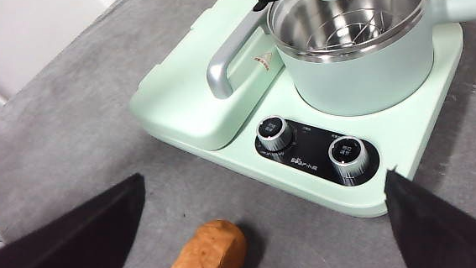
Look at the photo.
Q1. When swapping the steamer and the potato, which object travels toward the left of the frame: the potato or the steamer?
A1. the steamer

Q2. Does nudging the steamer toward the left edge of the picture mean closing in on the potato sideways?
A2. yes

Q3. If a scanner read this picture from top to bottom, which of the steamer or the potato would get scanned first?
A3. the steamer

